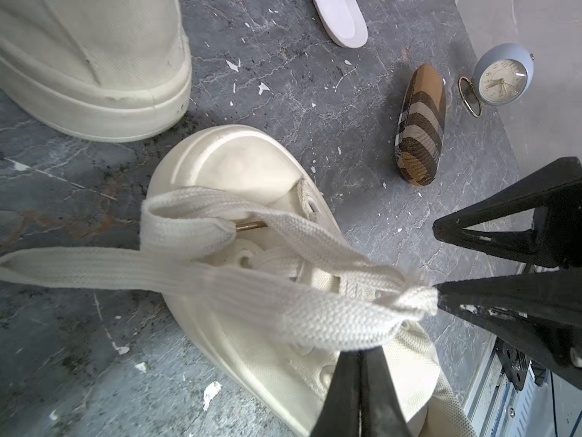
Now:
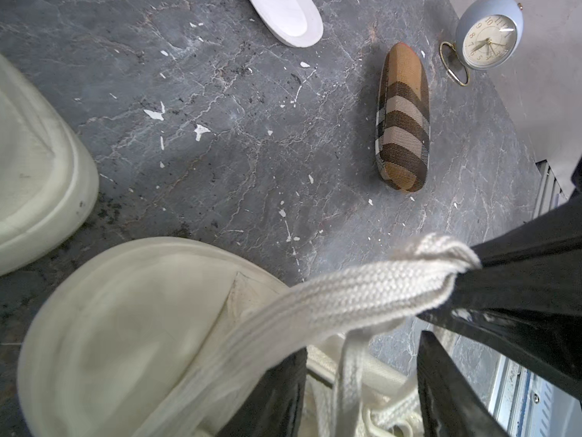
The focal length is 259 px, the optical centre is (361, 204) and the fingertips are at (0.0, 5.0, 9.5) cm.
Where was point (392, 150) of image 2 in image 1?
[410, 143]
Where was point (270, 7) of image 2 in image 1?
[329, 12]
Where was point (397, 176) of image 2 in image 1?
[411, 166]
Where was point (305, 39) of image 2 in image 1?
[352, 42]
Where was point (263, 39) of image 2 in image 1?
[319, 35]
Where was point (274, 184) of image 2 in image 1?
[310, 145]
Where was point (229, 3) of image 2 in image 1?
[299, 2]
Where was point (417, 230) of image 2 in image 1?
[421, 222]
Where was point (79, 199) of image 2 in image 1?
[182, 102]
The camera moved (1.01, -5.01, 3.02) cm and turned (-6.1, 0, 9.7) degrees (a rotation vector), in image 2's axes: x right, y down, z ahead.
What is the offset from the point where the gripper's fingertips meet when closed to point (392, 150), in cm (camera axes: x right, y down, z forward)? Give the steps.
Match in image 1: (410, 143)
Lens distortion: small
Corrected for the turn = (410, 143) rotated by (6.1, 0, -9.7) degrees = (398, 105)
Shift in y = 105 - 150 = -45 px
Pixels from centre = 105 - 204 = -99 px
Depth = (focal length * move down - pixels from centre * move ahead) / shift = (259 * (-5.01) - (-99) * 3.02) / (-45) = (-1297.59 - (-298.98)) / (-45) = -998.61 / (-45) = 22.2 cm
Right of the camera ≈ 2.7 cm
Down from the camera ≈ -4.4 cm
Offset = (right, down, depth) - fingertips = (2.7, -4.4, 22.2) - (0.0, 5.0, 9.5) = (2.7, -9.4, 12.7) cm
If I closed now, would that point be between the fingertips? no
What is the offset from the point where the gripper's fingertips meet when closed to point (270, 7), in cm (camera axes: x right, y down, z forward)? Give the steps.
Match in image 1: (329, 12)
Lens distortion: small, but non-square pixels can throw off triangulation
Depth ≈ 21.3 cm
Right of the camera ≈ -7.5 cm
Down from the camera ≈ -15.2 cm
Offset = (right, down, depth) - fingertips = (-7.5, -15.2, 21.3) - (0.0, 5.0, 9.5) = (-7.5, -20.2, 11.8) cm
If I closed now, would that point be between the fingertips? no
